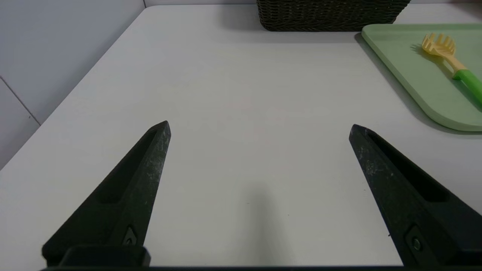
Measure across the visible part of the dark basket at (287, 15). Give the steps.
Real size: about 23.5 cm
Edge pixels: (259, 15), (397, 15)
Size in pixels = 397 - 259 = 138 px
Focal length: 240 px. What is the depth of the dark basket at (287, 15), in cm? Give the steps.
Distance = focal length * real size / size in pixels = 240 * 23.5 / 138 = 40.9 cm
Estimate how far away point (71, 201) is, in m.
0.20
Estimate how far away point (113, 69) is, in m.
0.35
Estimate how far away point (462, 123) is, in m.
0.24
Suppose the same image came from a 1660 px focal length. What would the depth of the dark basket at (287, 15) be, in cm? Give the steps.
Distance = focal length * real size / size in pixels = 1660 * 23.5 / 138 = 282.7 cm
